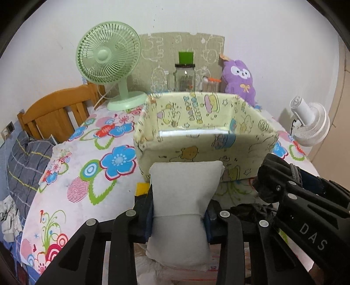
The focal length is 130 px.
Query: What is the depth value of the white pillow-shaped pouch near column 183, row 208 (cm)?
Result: approximately 8 cm
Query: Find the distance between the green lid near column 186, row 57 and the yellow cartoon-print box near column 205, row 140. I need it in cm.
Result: approximately 38 cm
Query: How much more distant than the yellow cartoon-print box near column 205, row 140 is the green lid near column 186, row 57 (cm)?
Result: approximately 23 cm
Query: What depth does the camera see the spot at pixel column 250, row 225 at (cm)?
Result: approximately 7 cm
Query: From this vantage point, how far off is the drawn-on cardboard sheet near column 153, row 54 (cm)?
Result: approximately 46 cm
